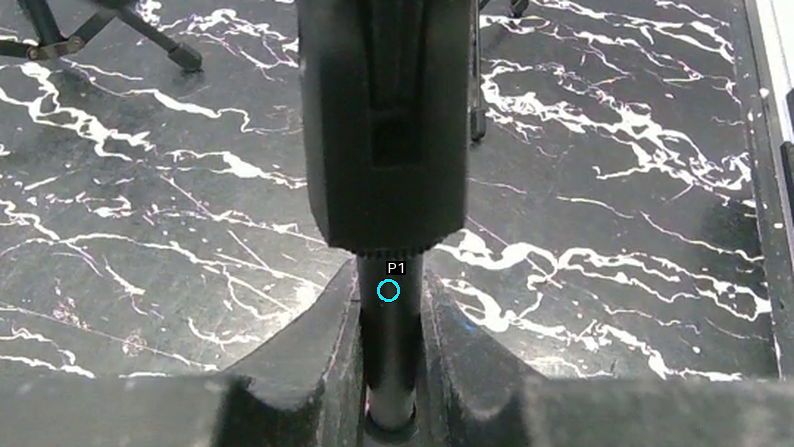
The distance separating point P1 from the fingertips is 4.9 centimeters.
